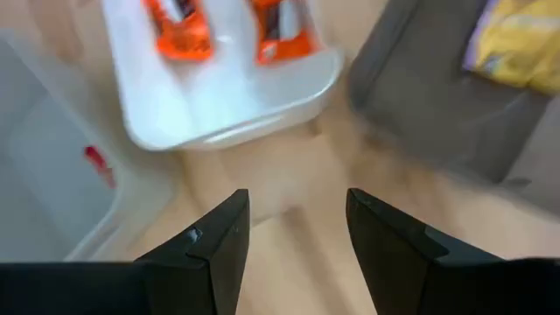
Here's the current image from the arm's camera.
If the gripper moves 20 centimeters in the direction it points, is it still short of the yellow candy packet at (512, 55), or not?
Nope
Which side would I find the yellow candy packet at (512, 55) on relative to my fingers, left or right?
Right
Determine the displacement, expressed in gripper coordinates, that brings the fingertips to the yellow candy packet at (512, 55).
15.6 centimeters right, 5.2 centimeters up, 11.9 centimeters forward
